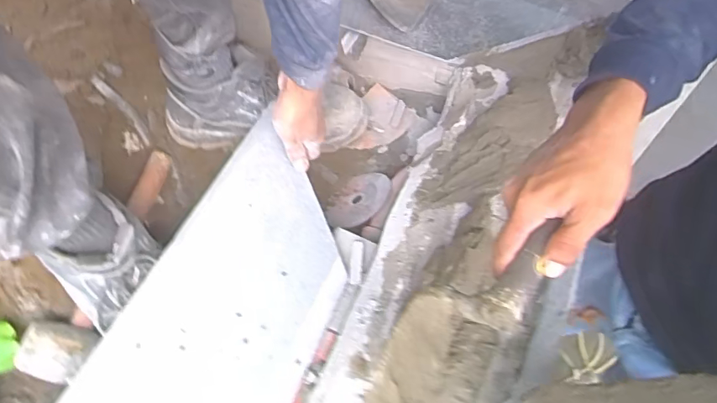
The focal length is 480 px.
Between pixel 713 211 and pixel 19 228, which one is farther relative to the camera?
pixel 713 211

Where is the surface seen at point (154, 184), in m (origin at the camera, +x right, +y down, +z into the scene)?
(-0.306, -0.026, 0.716)

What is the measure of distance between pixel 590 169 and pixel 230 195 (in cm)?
40.9

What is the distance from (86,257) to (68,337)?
5.40 inches

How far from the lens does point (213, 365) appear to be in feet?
1.605

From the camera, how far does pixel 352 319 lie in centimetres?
50.5

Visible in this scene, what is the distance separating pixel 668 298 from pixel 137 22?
36.35 inches

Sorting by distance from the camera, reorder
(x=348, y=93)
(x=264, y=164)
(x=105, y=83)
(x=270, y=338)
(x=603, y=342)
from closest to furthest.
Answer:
(x=270, y=338) → (x=264, y=164) → (x=348, y=93) → (x=105, y=83) → (x=603, y=342)

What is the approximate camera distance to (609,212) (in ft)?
1.113

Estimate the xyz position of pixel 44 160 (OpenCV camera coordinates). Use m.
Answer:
(-0.271, -0.035, 0.414)

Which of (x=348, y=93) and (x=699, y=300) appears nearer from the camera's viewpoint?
(x=699, y=300)

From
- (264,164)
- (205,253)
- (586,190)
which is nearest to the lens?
(586,190)

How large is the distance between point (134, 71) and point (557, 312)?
2.487 ft

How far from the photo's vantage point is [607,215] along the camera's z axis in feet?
1.112

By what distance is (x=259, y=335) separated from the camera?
497mm

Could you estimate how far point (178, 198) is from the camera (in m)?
0.734

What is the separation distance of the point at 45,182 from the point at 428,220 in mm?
381

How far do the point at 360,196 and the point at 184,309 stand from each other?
0.281 meters

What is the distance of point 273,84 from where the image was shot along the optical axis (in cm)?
68.1

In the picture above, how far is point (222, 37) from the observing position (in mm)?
576

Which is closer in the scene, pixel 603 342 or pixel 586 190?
pixel 586 190

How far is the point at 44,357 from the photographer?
0.545 meters

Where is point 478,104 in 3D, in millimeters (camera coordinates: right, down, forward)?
(158, -127, 628)
